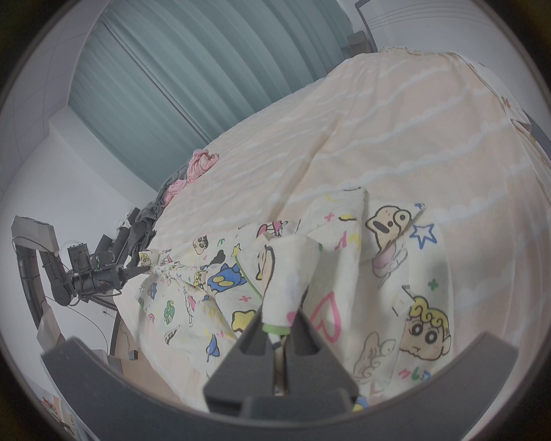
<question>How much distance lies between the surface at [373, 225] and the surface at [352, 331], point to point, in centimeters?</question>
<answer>Approximately 9.2 centimeters.</answer>
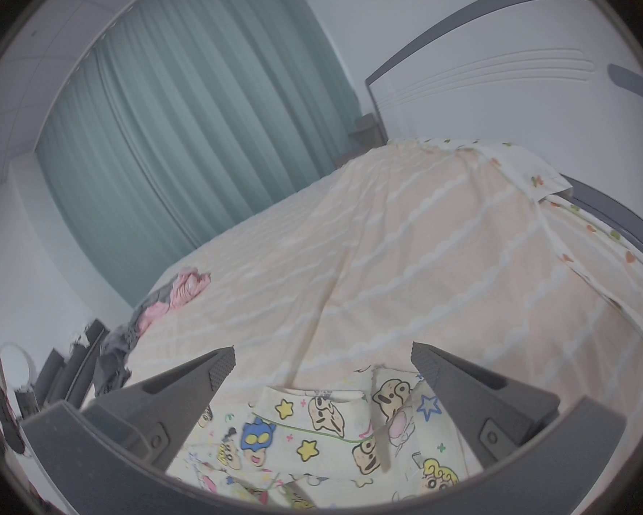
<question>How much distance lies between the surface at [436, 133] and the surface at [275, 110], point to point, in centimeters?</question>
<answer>Approximately 108.2 centimeters.</answer>
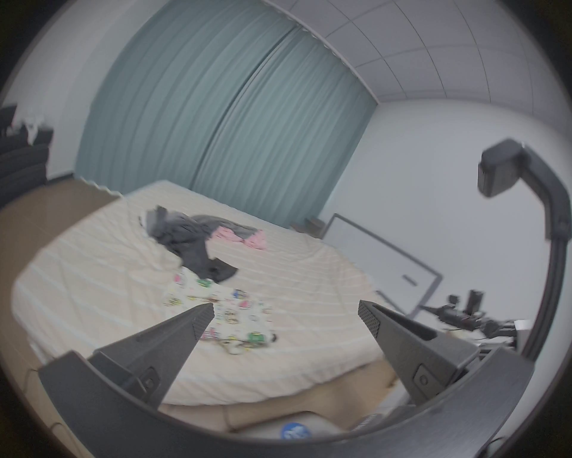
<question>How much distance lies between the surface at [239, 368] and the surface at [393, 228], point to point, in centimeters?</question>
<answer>Approximately 163.2 centimeters.</answer>
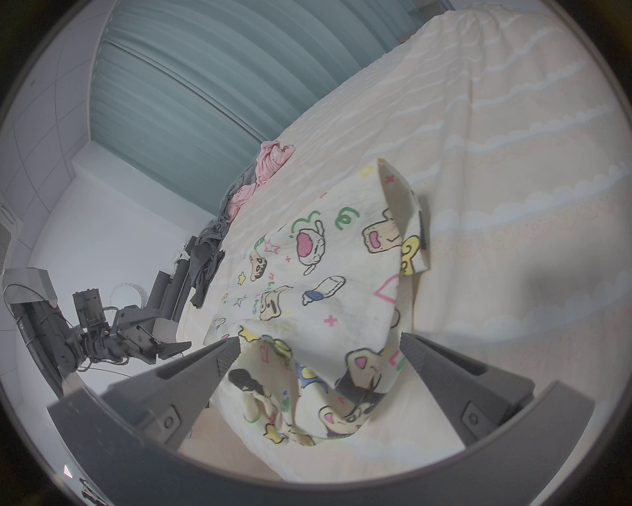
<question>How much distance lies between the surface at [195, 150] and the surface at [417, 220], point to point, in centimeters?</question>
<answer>Approximately 221.6 centimeters.</answer>
